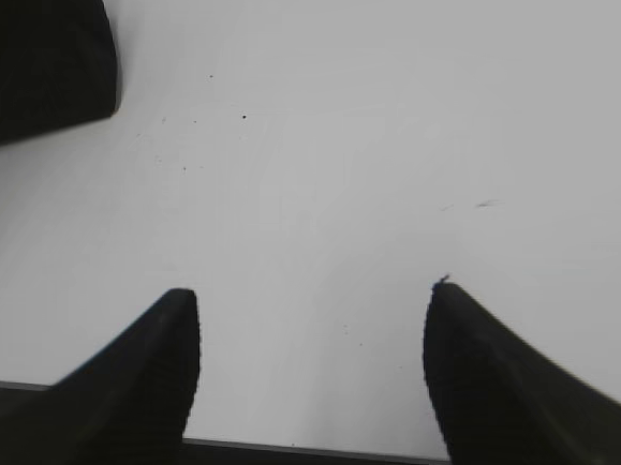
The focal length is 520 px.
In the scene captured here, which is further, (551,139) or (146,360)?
(551,139)

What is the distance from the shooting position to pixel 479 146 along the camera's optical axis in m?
0.414

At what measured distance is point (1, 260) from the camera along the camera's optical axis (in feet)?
1.308

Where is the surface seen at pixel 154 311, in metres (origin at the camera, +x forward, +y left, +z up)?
(0.104, 0.030, -0.015)

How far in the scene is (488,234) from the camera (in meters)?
0.375

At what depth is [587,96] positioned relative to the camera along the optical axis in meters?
0.428

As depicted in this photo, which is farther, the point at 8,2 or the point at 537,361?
the point at 8,2

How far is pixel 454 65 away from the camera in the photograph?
1.503 feet

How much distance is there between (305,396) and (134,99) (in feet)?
0.995

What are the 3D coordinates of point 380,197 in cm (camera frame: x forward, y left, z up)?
(39.8, -5.3, 2.7)

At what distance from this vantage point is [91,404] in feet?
0.246

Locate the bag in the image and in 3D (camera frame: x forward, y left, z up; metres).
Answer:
[38,55], at (0.404, 0.207, 0.135)

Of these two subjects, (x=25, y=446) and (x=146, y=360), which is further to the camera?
(x=146, y=360)

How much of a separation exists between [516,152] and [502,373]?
36.1 cm

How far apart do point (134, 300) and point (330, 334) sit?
140 mm

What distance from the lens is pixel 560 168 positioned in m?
0.397

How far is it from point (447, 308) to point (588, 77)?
1.374 feet

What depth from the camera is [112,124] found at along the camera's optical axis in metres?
0.458
